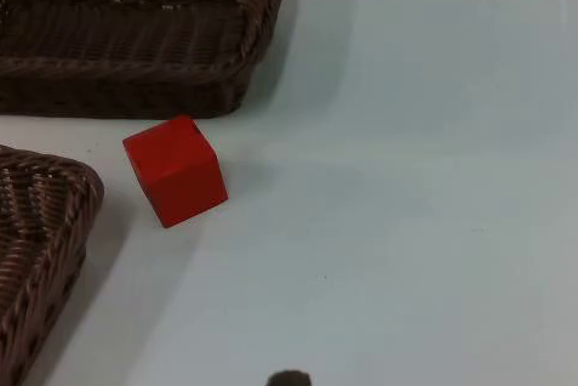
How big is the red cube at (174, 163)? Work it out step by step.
Real size ≈ 6.6 cm
Edge pixels: (157, 125), (198, 213)
Size in the image = √((198 − 157)² + (213 − 125)²) = 97 px
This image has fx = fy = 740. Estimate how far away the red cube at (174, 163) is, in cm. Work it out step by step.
Depth = focal length × real size ÷ size in the image = 740 × 6.6 ÷ 97 = 50.4 cm
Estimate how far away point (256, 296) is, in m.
0.47
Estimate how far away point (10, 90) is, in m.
0.57
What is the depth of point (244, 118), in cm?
58.4
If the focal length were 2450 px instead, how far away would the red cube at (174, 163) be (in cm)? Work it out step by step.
Depth = focal length × real size ÷ size in the image = 2450 × 6.6 ÷ 97 = 166.7 cm
